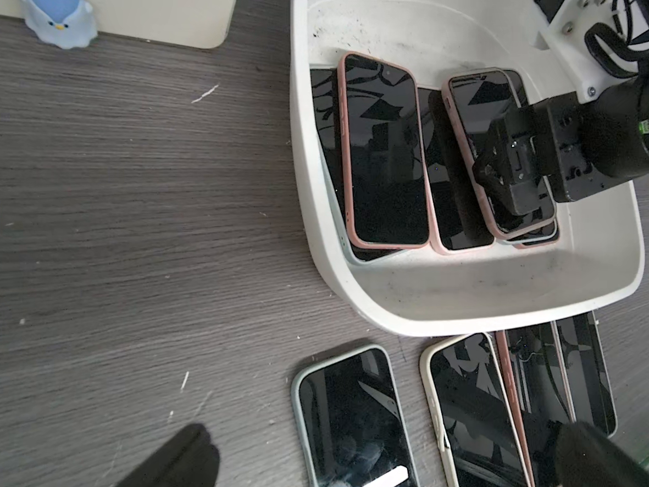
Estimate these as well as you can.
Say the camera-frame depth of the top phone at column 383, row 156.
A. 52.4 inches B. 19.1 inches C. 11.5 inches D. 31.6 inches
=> C.
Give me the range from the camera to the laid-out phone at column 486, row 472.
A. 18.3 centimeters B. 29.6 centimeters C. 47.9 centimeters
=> B.
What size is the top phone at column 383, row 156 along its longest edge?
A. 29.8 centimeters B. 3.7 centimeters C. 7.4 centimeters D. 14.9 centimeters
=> D.
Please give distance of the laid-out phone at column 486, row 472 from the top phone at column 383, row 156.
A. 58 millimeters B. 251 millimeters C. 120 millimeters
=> B.
